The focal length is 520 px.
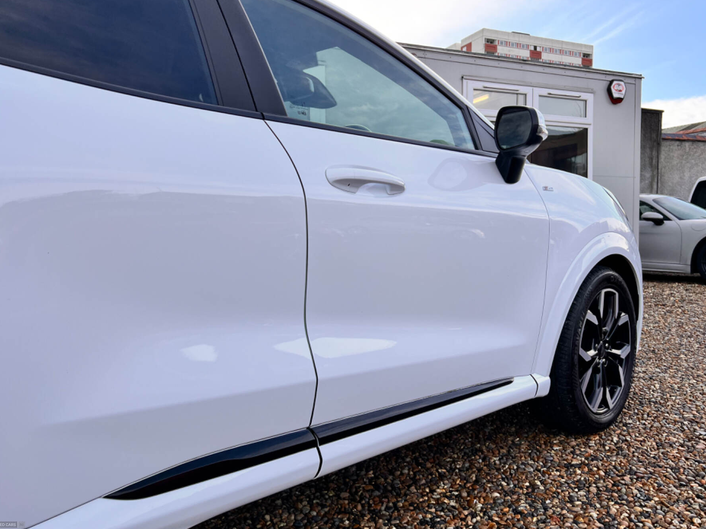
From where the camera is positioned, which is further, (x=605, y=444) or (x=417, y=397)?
(x=605, y=444)

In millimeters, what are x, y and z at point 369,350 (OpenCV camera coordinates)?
(43, 220, 1325)

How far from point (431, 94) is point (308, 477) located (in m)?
1.33

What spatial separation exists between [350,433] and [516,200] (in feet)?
3.25

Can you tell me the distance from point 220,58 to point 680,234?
8145 millimetres

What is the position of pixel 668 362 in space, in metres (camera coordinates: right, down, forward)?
(2.11, 0.65, 3.47)

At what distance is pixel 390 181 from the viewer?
1.38 metres

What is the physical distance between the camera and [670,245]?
7.67 metres

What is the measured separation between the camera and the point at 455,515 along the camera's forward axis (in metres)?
1.67

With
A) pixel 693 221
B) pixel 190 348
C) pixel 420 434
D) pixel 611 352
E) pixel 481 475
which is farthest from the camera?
pixel 693 221

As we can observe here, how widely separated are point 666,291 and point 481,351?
626 cm

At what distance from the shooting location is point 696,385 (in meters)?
2.97

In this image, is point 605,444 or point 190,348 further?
point 605,444

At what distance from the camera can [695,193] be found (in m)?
9.41

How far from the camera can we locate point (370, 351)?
1.33 meters

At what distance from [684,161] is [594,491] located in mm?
15571

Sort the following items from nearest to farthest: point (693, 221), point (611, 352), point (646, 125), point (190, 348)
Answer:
1. point (190, 348)
2. point (611, 352)
3. point (693, 221)
4. point (646, 125)

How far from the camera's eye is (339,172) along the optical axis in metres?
1.28

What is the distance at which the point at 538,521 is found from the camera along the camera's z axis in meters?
1.65

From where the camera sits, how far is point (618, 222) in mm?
2319

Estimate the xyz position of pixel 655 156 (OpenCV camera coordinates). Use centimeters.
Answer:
(814, -292, 1389)

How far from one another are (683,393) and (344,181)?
2574 mm

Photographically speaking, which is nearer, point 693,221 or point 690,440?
point 690,440
